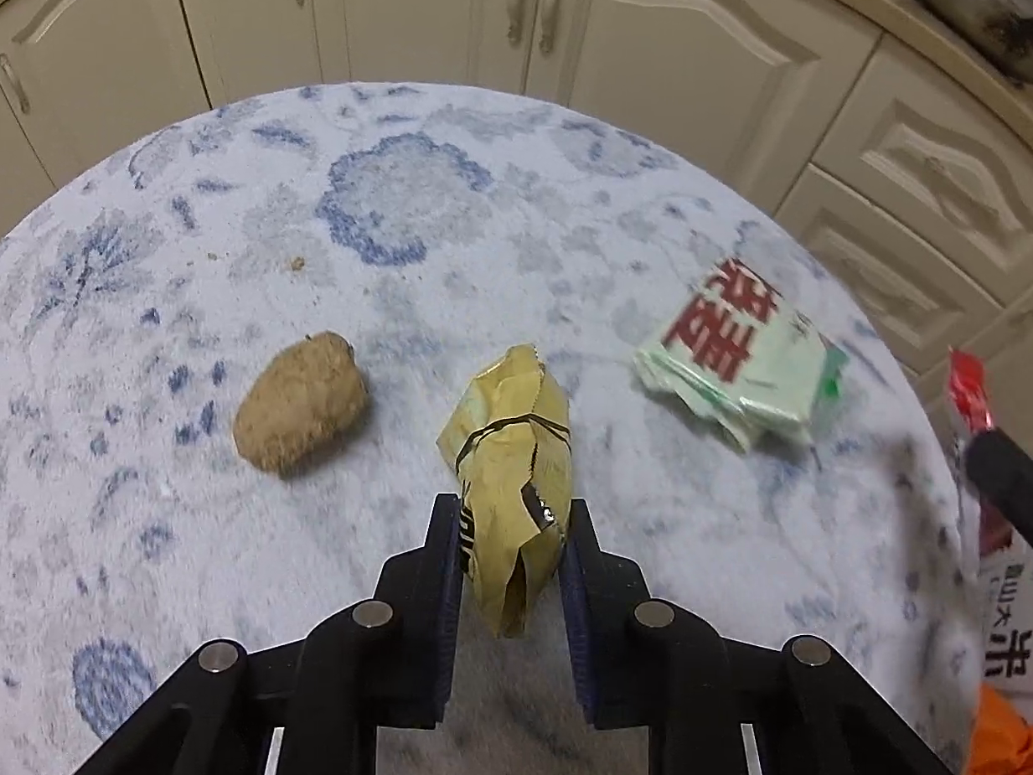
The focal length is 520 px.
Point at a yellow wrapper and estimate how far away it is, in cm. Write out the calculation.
Position in the image: (510, 467)
Edge pixels: (463, 503), (572, 478)
Size in the image = √((572 − 463)² + (503 − 478)²) = 112 px
Actual size ≈ 2.6 cm
Depth = focal length × actual size / size in the image = 520 × 2.6 / 112 = 12.1 cm
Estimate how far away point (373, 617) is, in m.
0.074
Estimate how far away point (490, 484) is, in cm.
11.2
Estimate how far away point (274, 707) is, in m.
0.062
